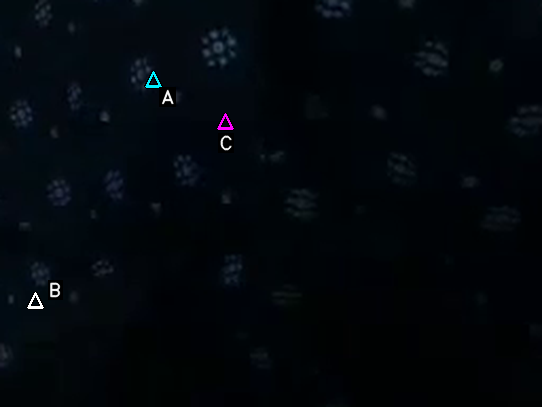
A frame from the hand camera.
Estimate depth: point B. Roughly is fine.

~14 centimeters

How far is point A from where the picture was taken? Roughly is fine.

~13 centimeters

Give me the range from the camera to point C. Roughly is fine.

~12 centimeters

